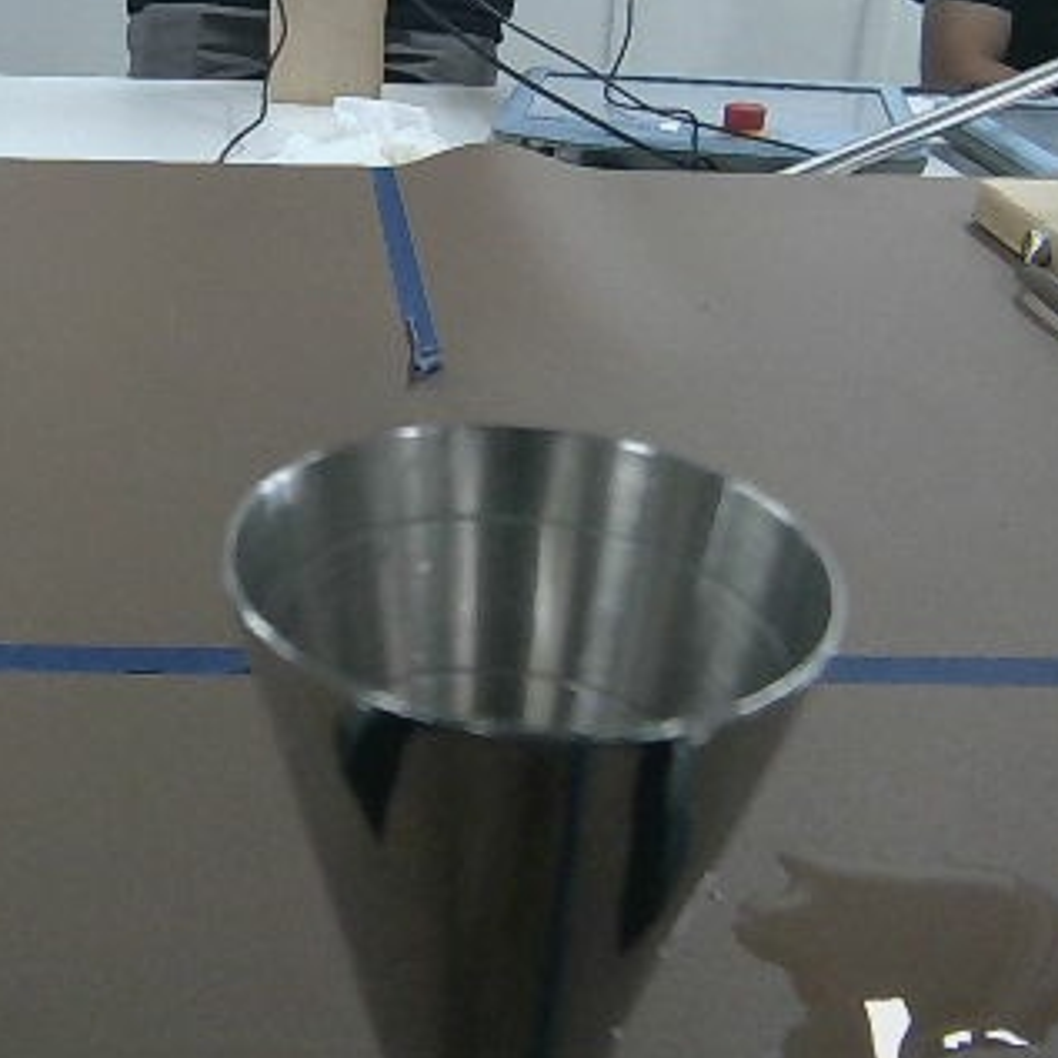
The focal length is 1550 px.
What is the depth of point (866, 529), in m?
0.380
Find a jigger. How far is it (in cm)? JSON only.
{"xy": [539, 645], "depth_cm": 14.4}
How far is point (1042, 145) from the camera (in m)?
1.079
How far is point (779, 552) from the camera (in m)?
0.130
